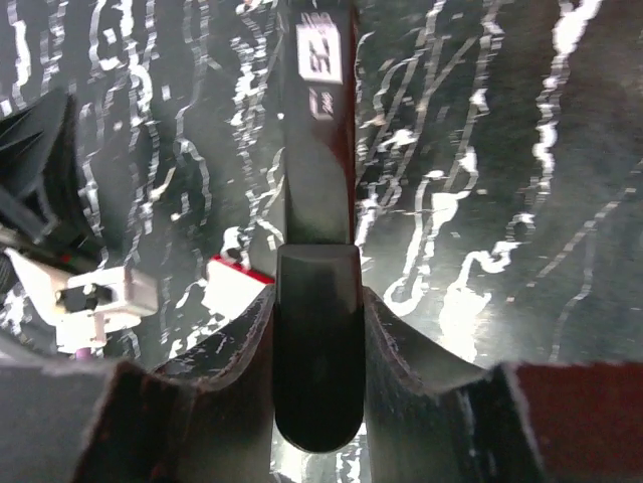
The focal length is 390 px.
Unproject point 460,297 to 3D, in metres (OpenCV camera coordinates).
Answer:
(0.084, 0.032, 0.244)

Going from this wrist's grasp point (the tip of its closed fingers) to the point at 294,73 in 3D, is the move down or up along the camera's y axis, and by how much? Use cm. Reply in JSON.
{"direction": "up", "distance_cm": 7.9}

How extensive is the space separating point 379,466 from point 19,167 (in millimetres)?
270

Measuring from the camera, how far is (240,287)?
0.295 m

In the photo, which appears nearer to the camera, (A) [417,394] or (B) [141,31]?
(A) [417,394]

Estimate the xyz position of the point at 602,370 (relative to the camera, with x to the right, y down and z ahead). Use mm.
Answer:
(24, 11, 34)

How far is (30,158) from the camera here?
0.245 metres

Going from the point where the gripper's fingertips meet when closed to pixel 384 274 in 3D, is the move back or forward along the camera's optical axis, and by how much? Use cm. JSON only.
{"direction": "forward", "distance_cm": 11.1}

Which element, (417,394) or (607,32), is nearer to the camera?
(417,394)

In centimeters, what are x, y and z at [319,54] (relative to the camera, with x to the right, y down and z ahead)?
(-0.2, -6.6, 13.6)

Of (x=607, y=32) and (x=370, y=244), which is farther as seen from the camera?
(x=370, y=244)

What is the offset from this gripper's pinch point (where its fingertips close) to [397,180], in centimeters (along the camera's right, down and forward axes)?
(4.6, -6.0, 9.4)

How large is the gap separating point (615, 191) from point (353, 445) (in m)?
0.243

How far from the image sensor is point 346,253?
125 millimetres

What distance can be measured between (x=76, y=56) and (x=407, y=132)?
0.286m

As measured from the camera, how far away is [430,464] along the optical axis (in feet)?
0.205

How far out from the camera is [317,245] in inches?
5.07

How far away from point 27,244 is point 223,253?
0.409 feet

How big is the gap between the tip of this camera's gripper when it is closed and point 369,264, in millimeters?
118

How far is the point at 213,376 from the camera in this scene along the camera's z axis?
2.69 inches

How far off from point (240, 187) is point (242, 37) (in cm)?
10.1

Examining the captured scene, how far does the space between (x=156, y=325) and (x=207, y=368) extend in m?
0.315

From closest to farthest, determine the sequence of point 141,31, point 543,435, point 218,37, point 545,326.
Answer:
point 543,435, point 545,326, point 218,37, point 141,31

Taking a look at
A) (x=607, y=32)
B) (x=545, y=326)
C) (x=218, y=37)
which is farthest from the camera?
(x=218, y=37)

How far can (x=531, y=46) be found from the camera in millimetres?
202

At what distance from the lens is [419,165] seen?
0.237 m

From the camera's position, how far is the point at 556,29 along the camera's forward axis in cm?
19.6
